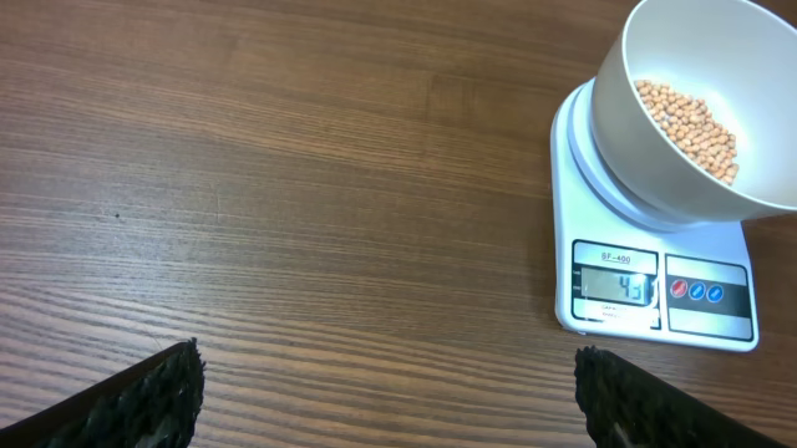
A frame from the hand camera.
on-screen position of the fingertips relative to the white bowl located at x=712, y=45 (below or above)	below
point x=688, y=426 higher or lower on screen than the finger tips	lower
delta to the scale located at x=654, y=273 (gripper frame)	right: 7.1 in, down: 3.3 in, forward: 6.7 in
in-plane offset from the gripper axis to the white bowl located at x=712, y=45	right: 9.3 in, up: 2.4 in
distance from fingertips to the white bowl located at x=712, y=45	14.0 in
